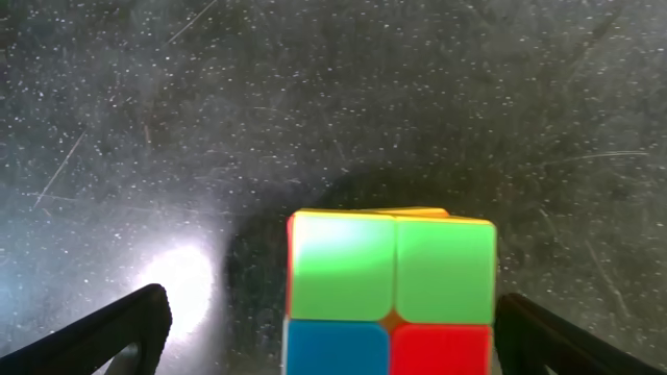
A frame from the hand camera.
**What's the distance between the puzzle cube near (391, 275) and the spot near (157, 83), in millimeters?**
Taking depth into account, the puzzle cube near (391, 275) and the spot near (157, 83) are 112 mm apart.

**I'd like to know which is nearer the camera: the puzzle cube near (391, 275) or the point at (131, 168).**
Comparing the puzzle cube near (391, 275) and the point at (131, 168), the smaller distance from the camera belongs to the puzzle cube near (391, 275).

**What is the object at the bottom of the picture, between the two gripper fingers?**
a puzzle cube

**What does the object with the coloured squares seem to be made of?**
plastic

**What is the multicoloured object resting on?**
a dark, speckled surface

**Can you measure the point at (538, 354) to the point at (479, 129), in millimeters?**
The Euclidean distance from the point at (538, 354) to the point at (479, 129) measures 84 mm.

